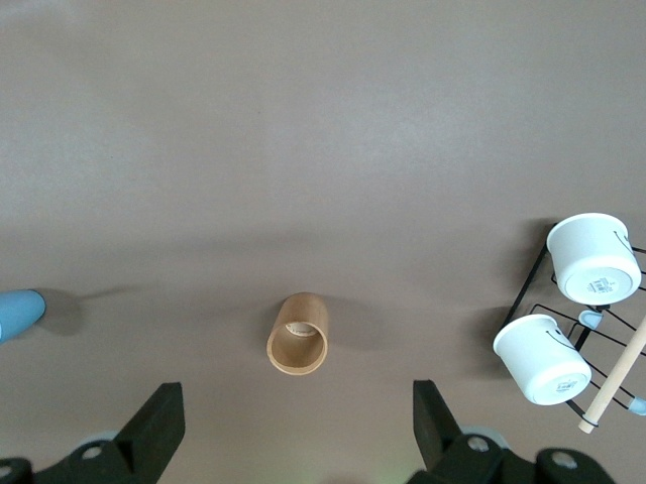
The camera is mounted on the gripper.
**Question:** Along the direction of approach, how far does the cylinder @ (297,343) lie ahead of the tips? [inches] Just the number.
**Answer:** 16.7

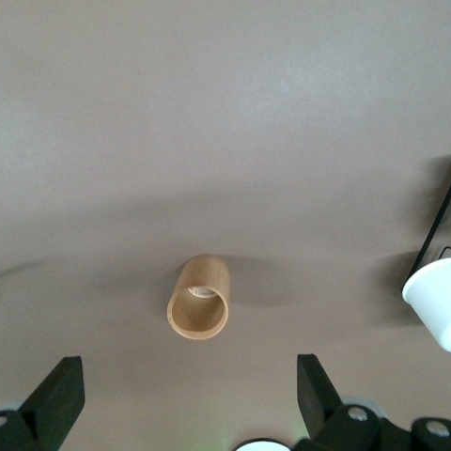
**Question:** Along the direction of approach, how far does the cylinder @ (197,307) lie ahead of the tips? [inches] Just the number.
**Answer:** 15.0

